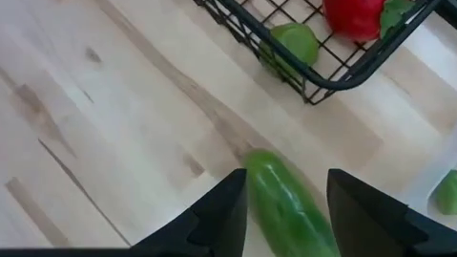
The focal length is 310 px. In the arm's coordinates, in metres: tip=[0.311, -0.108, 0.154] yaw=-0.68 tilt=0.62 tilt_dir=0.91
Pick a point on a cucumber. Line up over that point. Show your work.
Cucumber: at (291, 225)
Spot straight below the gripper: (282, 200)
Offset right in the image ≈ 0.007 m
Offset up in the image ≈ -0.018 m
Image right, in the arm's axes = (cos(yaw), sin(yaw)) = (cos(-0.68), sin(-0.68)) = (0.778, -0.629)
Image up, in the arm's axes = (-sin(yaw), cos(yaw)) = (0.629, 0.778)
Move = offset right × image right + offset up × image up = 0.007 × (0.778, -0.629) + (-0.018) × (0.629, 0.778) = (-0.006, -0.018) m
Target = tip + move = (0.311, -0.108) + (-0.006, -0.018) = (0.305, -0.126) m
Length of the move = √((-0.006)² + (-0.018)²) = 0.019 m
Lined up before the move (within 0.02 m)? 0.019 < 0.02, so yes
